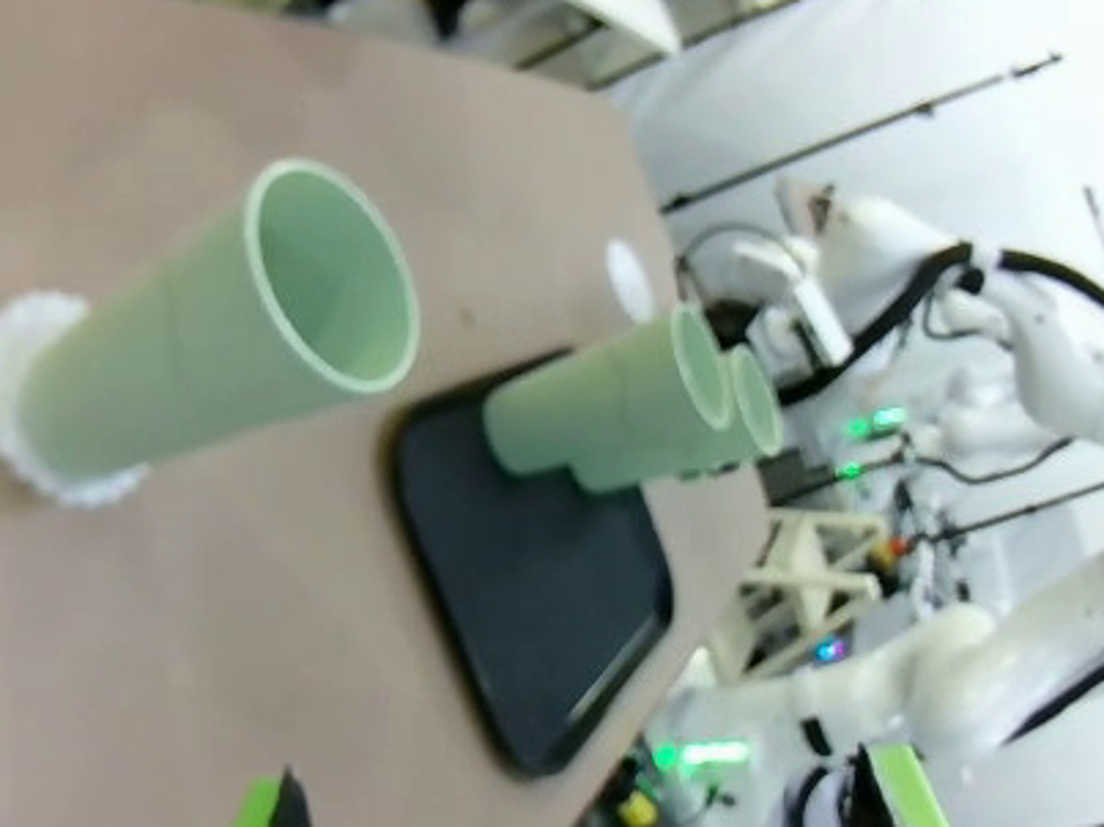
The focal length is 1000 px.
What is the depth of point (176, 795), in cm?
40.4
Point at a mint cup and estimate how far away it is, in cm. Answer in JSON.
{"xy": [299, 245], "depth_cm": 37.8}
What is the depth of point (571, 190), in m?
1.002
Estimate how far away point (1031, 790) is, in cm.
302.2
